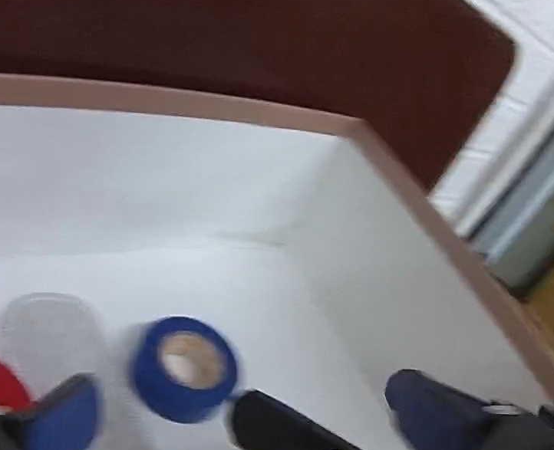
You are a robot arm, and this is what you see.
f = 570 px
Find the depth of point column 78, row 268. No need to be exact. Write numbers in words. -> Thirty-two centimetres
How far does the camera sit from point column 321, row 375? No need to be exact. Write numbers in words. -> Thirty-six centimetres
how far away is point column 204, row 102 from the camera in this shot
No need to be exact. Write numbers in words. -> Twenty-nine centimetres
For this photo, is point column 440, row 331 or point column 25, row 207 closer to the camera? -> Point column 25, row 207
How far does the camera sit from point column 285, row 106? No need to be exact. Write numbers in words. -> Thirty-three centimetres
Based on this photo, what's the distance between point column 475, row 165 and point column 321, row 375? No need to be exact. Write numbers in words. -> Forty centimetres
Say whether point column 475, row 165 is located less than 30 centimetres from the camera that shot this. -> No
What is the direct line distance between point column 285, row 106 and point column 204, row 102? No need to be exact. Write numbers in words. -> Six centimetres
